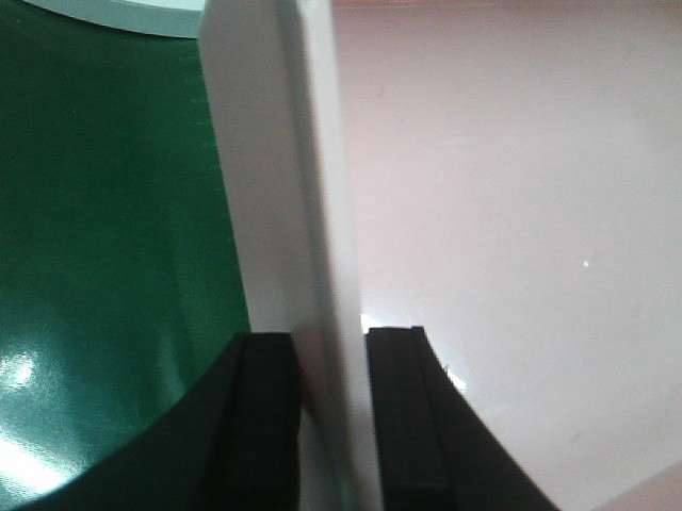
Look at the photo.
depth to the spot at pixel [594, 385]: 23.6 centimeters.
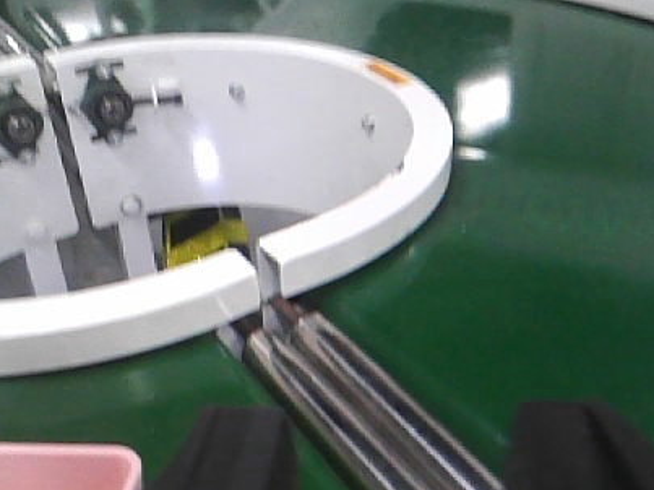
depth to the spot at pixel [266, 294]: 62.0 centimeters.
